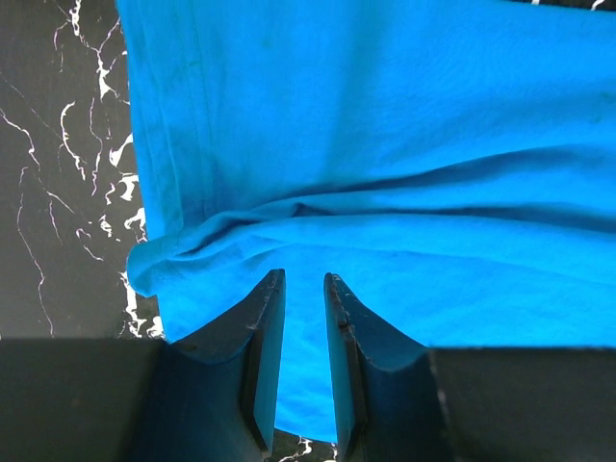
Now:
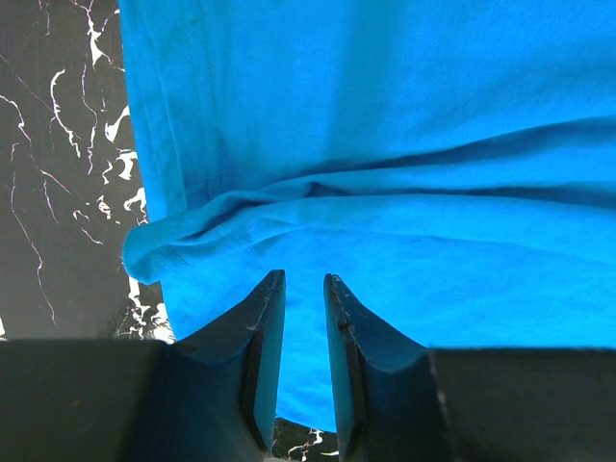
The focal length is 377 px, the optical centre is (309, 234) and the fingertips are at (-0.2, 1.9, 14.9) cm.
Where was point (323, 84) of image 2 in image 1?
[308, 117]
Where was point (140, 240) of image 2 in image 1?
[142, 255]
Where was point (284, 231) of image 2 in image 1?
[273, 247]
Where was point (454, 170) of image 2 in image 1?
[424, 193]
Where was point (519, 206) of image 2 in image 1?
[483, 224]
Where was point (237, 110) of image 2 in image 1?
[230, 139]
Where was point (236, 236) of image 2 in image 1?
[229, 252]
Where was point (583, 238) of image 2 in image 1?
[538, 252]
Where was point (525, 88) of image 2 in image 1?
[482, 121]
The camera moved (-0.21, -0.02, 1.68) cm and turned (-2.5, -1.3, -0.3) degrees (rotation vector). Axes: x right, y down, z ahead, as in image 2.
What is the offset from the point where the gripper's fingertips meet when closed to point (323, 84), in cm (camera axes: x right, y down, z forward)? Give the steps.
In image 1: (308, 117)
Lens distortion: small
Corrected for the turn = (308, 117) rotated by (2.5, 1.3, 0.3) degrees = (317, 99)
Disparity in y = 99 - 84 = 15 px
Pixels from centre = 99 - 234 = -135 px
Depth = (focal length * move down - pixels from centre * move ahead) / disparity = (377 * (-0.02) - (-135) * 1.68) / 15 = (-7.54 - (-226.8)) / 15 = 219.26 / 15 = 14.6 cm
Right of the camera = (x - centre x) * depth / focal length = (323 - 309) * 14.6 / 377 = 0.5 cm
Down from the camera = (y - centre y) * depth / focal length = (84 - 234) * 14.6 / 377 = -5.8 cm
From the fingertips = (right, down, depth) - fingertips = (0.5, -5.8, 14.6) - (-0.2, 1.9, 14.9) = (0.7, -7.7, -0.3) cm
Would the fingertips close on that exact spot? no
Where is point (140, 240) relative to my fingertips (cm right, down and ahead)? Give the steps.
In image 1: (142, 255)
Lens distortion: small, but the parallax is too slight for a reliable depth
Depth ≈ 15.0 cm
Right of the camera = (x - centre x) * depth / focal length = (140 - 309) * 15.0 / 377 = -6.7 cm
Down from the camera = (y - centre y) * depth / focal length = (240 - 234) * 15.0 / 377 = 0.2 cm
From the fingertips = (right, down, depth) - fingertips = (-6.7, 0.2, 15.0) - (-0.2, 1.9, 14.9) = (-6.5, -1.7, 0.1) cm
Would the fingertips close on that exact spot? no
